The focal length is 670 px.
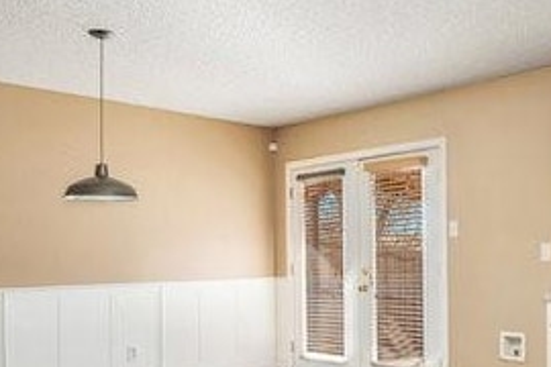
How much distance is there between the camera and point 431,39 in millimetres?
4100

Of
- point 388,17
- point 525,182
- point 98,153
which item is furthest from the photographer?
point 98,153

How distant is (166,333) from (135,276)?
569 mm

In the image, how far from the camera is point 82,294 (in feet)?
18.3

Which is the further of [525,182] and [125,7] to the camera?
[525,182]

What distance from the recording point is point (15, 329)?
206 inches

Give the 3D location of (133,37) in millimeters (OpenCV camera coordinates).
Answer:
(-811, -848, 4261)

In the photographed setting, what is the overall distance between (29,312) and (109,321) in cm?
62

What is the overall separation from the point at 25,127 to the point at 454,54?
129 inches

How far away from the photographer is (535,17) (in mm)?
3663

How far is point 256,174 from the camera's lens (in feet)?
22.2

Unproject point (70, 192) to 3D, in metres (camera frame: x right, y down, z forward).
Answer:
(-1.20, 0.07, 4.27)

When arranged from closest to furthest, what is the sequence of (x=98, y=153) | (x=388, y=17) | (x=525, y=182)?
(x=388, y=17) < (x=525, y=182) < (x=98, y=153)

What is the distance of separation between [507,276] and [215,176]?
9.68 ft

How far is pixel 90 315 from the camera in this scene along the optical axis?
5605 mm

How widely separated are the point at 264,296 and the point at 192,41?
123 inches

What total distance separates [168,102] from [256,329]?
7.49 ft

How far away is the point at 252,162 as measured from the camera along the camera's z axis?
6.74 meters

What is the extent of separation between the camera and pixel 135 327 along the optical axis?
5.81 m

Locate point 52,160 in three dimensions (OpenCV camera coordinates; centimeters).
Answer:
(-170, -16, 559)

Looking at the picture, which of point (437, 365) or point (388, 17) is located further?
point (437, 365)

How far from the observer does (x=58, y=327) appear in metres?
5.44

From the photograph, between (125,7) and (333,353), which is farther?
(333,353)
